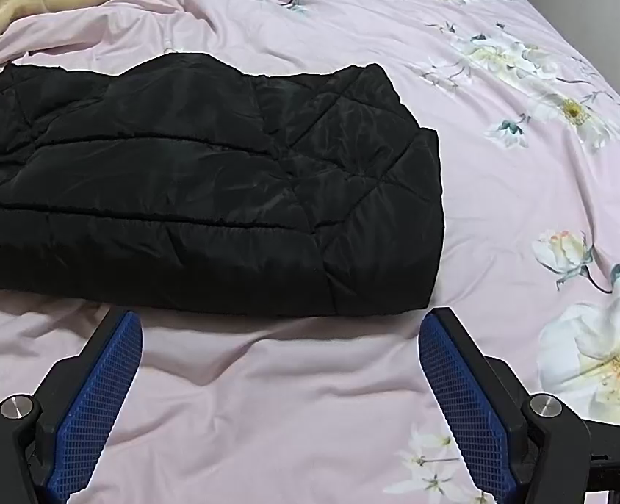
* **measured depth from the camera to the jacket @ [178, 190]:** 337 mm.
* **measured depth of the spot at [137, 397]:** 325 mm.
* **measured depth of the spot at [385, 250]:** 342 mm.
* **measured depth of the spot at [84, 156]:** 349 mm.
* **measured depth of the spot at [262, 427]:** 316 mm.
